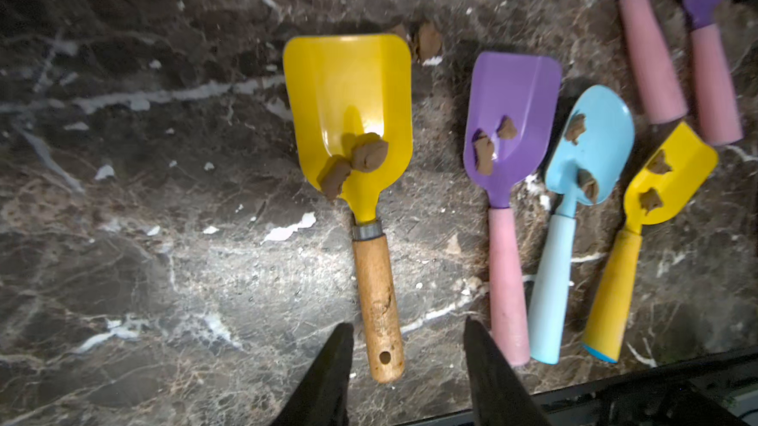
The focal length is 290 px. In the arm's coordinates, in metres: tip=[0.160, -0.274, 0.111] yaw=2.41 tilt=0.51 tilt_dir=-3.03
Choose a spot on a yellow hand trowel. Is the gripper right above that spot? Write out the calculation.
Yellow hand trowel: at (679, 168)
Where the gripper would land: (355, 247)
Gap right in the picture: about 0.294 m
Gap up in the picture: about 0.034 m
Picture right, in the arm's axes = (cos(yaw), sin(yaw)) = (cos(2.41), sin(2.41)) = (-0.744, 0.668)
Picture up, in the arm's axes = (-sin(yaw), cos(yaw)) = (-0.668, -0.744)
Move = gap right * picture right + gap up * picture up = 0.294 * (-0.744, 0.668) + 0.034 * (-0.668, -0.744) = (-0.241, 0.171) m
Target = tip + move = (0.160, -0.274) + (-0.241, 0.171) = (-0.081, -0.103) m
Length of the move = sqrt((-0.241)^2 + 0.171^2) = 0.296 m
Lined up (within 0.02 m)? 0.296 >= 0.02, so no
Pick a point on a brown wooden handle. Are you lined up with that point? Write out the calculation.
Brown wooden handle: at (375, 286)
Where the gripper would land: (355, 247)
Gap right in the picture: about 0.010 m
Gap up in the picture: about -0.022 m
Picture right, in the arm's axes = (cos(yaw), sin(yaw)) = (cos(2.41), sin(2.41)) = (-0.744, 0.668)
Picture up, in the arm's axes = (-sin(yaw), cos(yaw)) = (-0.668, -0.744)
Move = gap right * picture right + gap up * picture up = 0.010 * (-0.744, 0.668) + (-0.022) * (-0.668, -0.744) = (0.007, 0.023) m
Target = tip + move = (0.160, -0.274) + (0.007, 0.023) = (0.167, -0.251) m
Length of the move = sqrt(0.007^2 + 0.023^2) = 0.024 m
Lined up (within 0.02 m)? 0.024 >= 0.02, so no
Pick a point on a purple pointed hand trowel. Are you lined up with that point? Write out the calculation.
Purple pointed hand trowel: at (516, 82)
Where the gripper would land: (355, 247)
Gap right in the picture: about 0.113 m
Gap up in the picture: about 0.096 m
Picture right, in the arm's axes = (cos(yaw), sin(yaw)) = (cos(2.41), sin(2.41)) = (-0.744, 0.668)
Picture up, in the arm's axes = (-sin(yaw), cos(yaw)) = (-0.668, -0.744)
Move = gap right * picture right + gap up * picture up = 0.113 * (-0.744, 0.668) + 0.096 * (-0.668, -0.744) = (-0.148, 0.004) m
Target = tip + move = (0.160, -0.274) + (-0.148, 0.004) = (0.012, -0.270) m
Length of the move = sqrt((-0.148)^2 + 0.004^2) = 0.148 m
Lined up (within 0.02 m)? 0.148 >= 0.02, so no
